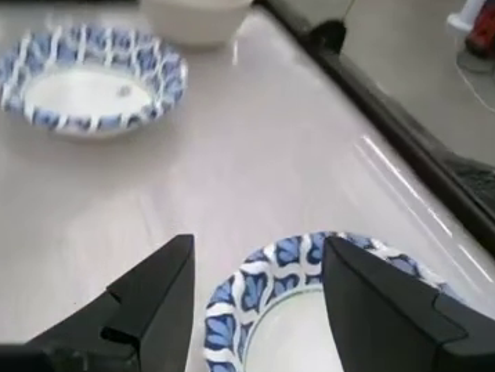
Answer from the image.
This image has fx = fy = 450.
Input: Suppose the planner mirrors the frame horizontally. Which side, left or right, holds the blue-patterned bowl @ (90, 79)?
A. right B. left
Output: A. right
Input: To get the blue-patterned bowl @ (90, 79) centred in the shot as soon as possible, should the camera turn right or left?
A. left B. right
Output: A. left
